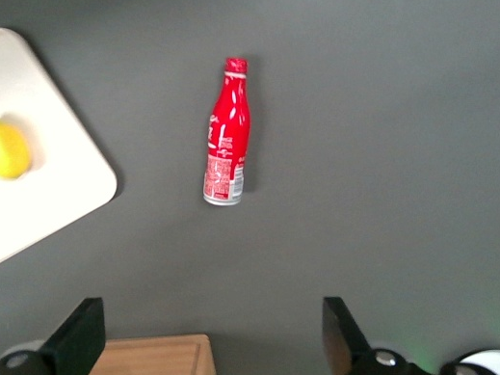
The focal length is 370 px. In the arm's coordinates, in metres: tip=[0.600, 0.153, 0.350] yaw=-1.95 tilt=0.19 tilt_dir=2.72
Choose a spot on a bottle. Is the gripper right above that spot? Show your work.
Bottle: at (229, 120)
Going straight down, the gripper lands at: (226, 142)
Error right in the picture: about 0.004 m
Error up in the picture: about 0.025 m
Picture right, in the arm's axes = (cos(yaw), sin(yaw)) = (cos(-1.95), sin(-1.95)) = (-0.370, -0.929)
Picture up, in the arm's axes = (-sin(yaw), cos(yaw)) = (0.929, -0.370)
Move = error right * picture right + error up * picture up = 0.004 * (-0.370, -0.929) + 0.025 * (0.929, -0.370) = (0.022, -0.013) m
New position = tip + move = (0.600, 0.153) + (0.022, -0.013) = (0.622, 0.140) m
Length of the move = sqrt(0.022^2 + (-0.013)^2) = 0.026 m
Lined up (within 0.02 m)? 0.026 >= 0.02, so no
